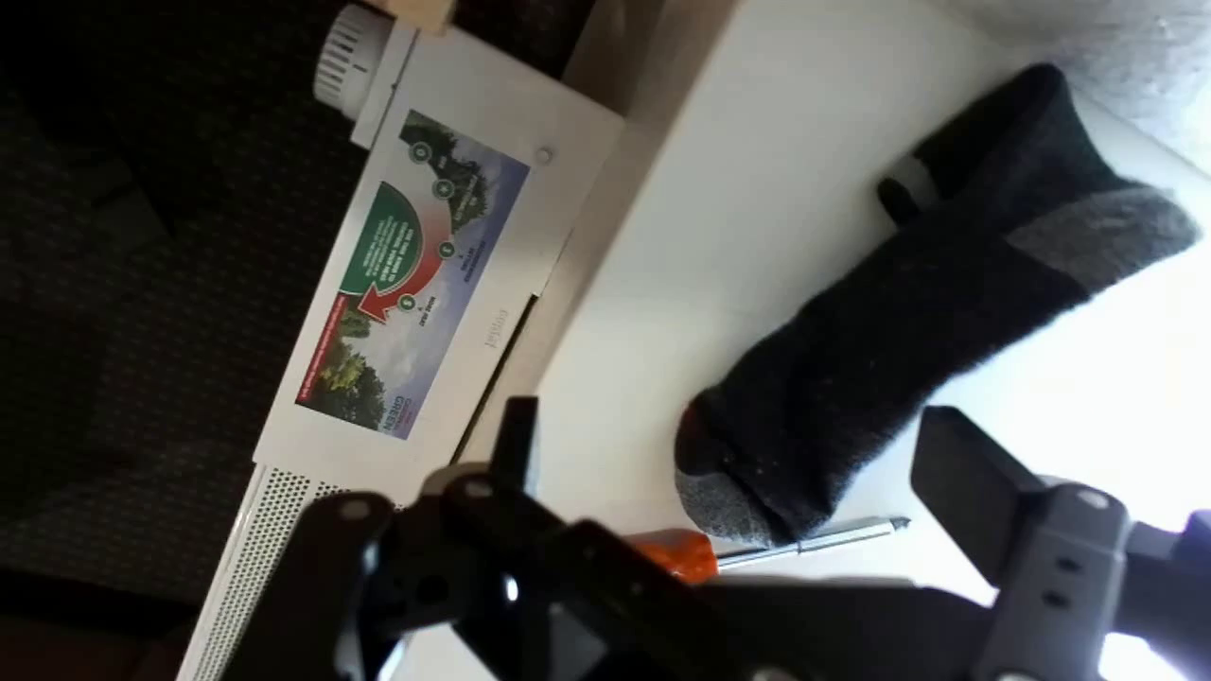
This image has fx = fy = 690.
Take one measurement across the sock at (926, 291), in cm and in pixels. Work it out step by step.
Physical size ≈ 20.0 cm
Edges: (677, 482), (1100, 159)
Size in the image = √((1100 - 677)² + (482 - 159)²) = 532 px
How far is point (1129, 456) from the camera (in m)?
0.333
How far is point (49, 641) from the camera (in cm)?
107.3
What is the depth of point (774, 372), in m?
0.272
